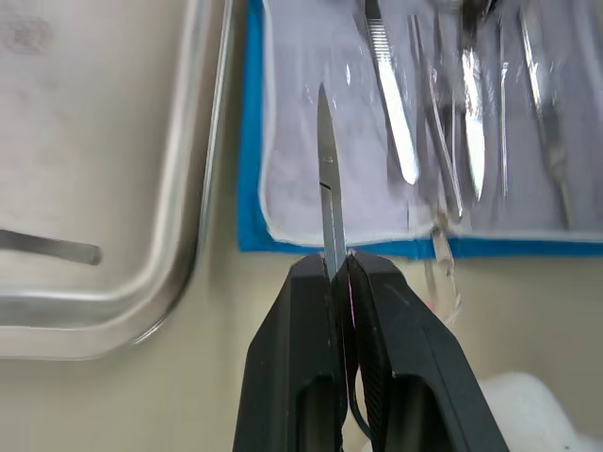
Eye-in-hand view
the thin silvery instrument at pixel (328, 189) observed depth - 11.3 centimetres
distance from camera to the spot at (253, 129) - 17.6 centimetres
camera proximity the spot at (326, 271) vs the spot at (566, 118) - The spot at (326, 271)
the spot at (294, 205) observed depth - 17.4 centimetres
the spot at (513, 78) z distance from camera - 19.4 centimetres
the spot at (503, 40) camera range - 19.9 centimetres
